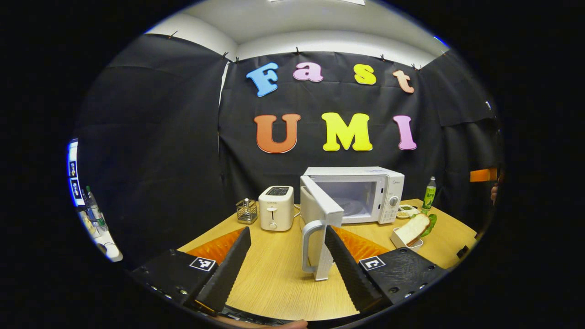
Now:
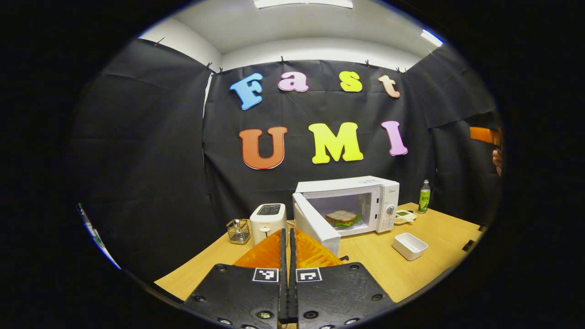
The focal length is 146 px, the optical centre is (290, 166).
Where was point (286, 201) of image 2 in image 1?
[295, 185]
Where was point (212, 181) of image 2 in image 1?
[226, 163]
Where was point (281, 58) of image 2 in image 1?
[296, 49]
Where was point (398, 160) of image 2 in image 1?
[407, 154]
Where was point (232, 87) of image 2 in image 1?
[248, 75]
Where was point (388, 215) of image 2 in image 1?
[391, 206]
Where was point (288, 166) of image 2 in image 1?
[300, 152]
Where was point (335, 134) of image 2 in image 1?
[347, 124]
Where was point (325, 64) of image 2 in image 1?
[340, 56]
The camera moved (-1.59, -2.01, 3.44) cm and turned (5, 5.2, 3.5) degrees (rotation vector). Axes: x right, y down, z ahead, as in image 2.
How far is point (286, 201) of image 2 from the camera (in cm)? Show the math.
Same point in image 1: (295, 185)
Lens distortion: too large to triangulate
Depth: about 82.5 cm
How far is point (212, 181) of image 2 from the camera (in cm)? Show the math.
Same point in image 1: (226, 163)
Lens distortion: too large to triangulate
Depth: about 79.4 cm
